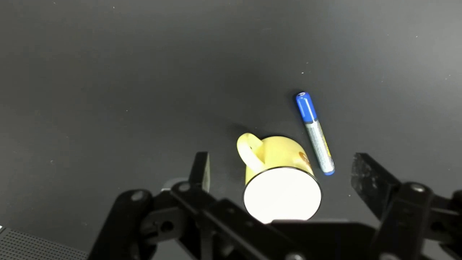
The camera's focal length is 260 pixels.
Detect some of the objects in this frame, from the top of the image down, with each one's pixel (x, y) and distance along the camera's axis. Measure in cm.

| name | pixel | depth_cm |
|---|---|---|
| blue marker pen | [305, 104] | 33.2 |
| yellow mug | [281, 183] | 30.4 |

